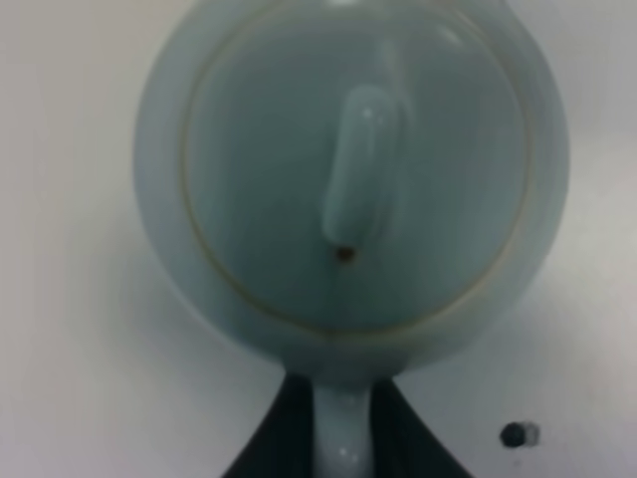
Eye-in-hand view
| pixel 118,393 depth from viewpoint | 254 millimeters. |
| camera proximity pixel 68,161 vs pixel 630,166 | Pixel 630,166. |
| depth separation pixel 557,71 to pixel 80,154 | 49 millimeters. |
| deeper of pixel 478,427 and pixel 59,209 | Pixel 59,209. |
